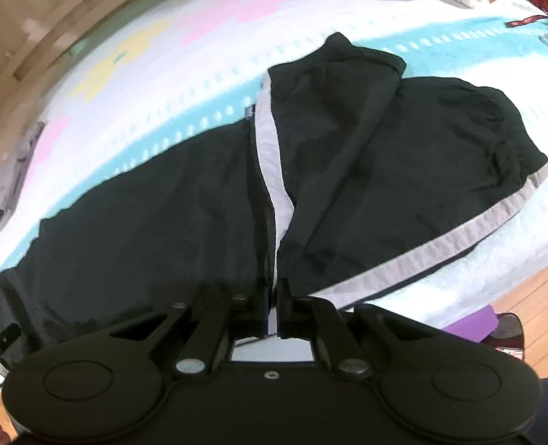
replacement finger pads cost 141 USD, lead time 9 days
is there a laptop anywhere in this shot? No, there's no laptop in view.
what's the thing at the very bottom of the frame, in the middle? It's the black gripper with its two fingers pointing forward.
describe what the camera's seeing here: A black gripper is over a dark garment with light grey stripes, spread on a white and light blue patterned surface, with some wood flooring visible at the lower right.
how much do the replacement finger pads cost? The replacement finger pads cost 141 USD.
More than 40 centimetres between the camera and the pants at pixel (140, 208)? No.
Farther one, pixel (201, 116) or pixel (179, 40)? Pixel (179, 40).
